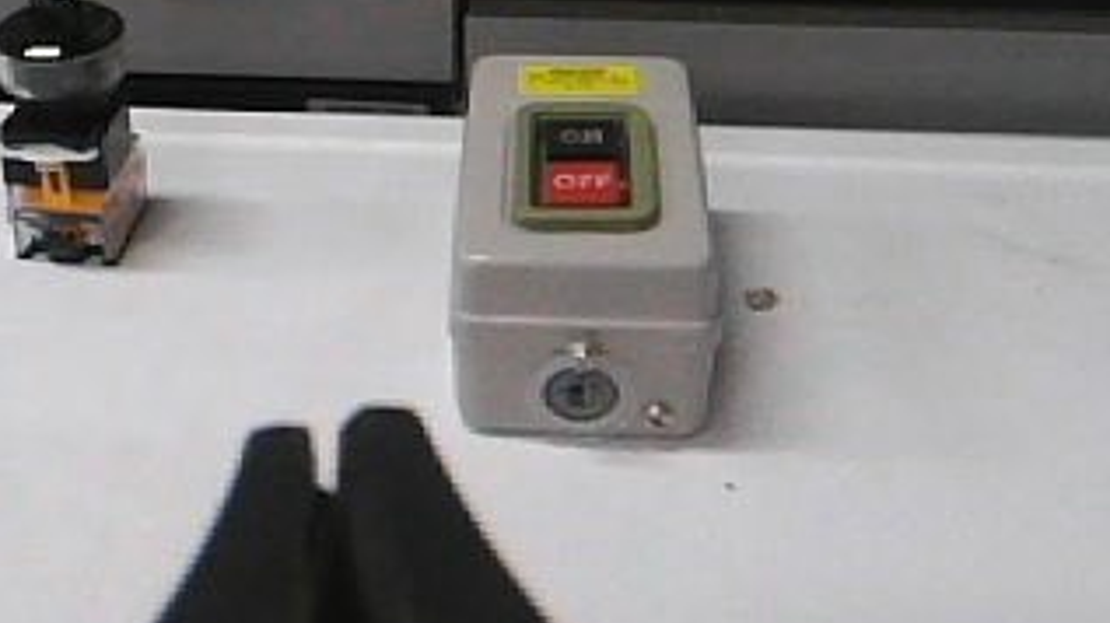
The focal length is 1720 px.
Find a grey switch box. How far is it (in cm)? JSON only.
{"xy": [583, 243], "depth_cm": 37.9}
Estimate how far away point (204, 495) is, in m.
0.39
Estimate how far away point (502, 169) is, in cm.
40.9
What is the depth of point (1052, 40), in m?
0.50
